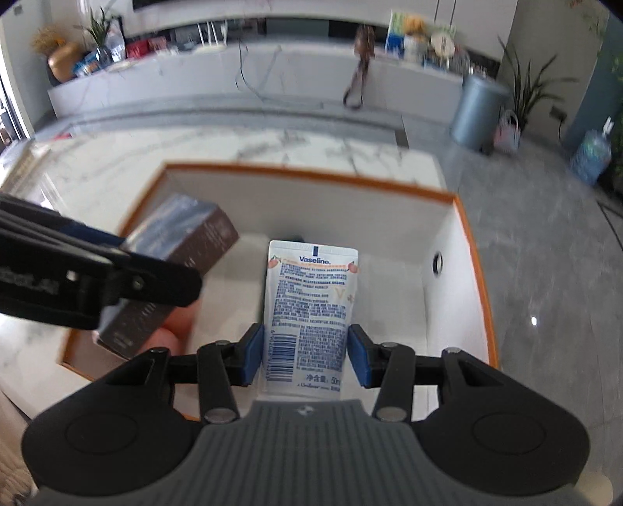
does the card box at (175, 249) exceed 5 centimeters in distance from the camera
Return JSON. -> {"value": true}
Compute the depth of the white Vaseline tube at (310, 308) in camera coordinates. I need it in centimetres. Return JSON. -> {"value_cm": 14}
Please report how much more distance separates the camera from point (396, 210) than from point (464, 239). I need it in centimetres. Return JSON. -> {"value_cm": 4}
What's the distance to the orange box at (312, 173) from the camera position (centimetres)? Return JSON. -> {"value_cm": 25}
How far is the white Vaseline tube at (310, 308) away from the card box at (175, 249) (centimetres)? Return JSON. -> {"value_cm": 7}
Are the camera and point (382, 270) separated by more than 16 centimeters? Return JSON. -> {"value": true}
Where along the depth axis is point (464, 202), counting from the camera (centimetres)? Return JSON. -> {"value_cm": 106}
I wonder if point (347, 260) is further away from the camera than point (222, 354). Return JSON. -> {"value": true}
